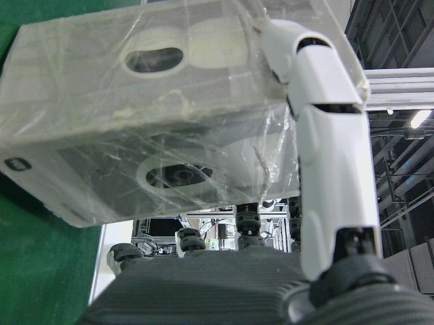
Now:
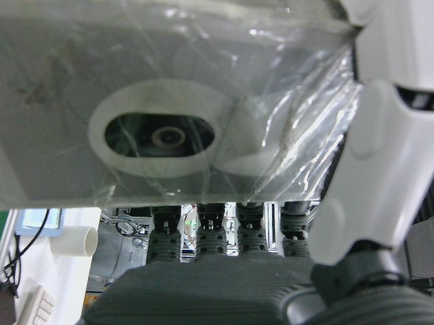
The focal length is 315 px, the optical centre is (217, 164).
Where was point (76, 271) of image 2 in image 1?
hidden
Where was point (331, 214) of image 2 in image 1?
moved
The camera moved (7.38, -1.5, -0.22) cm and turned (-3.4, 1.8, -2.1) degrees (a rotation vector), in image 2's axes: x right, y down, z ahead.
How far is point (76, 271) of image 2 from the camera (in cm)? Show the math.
Match in image 1: hidden, so can't triangulate
Depth by eye ≈ 100.1 cm
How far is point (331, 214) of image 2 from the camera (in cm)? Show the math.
Match in image 1: it moved, so can't triangulate
Depth by eye ≈ 7.8 cm
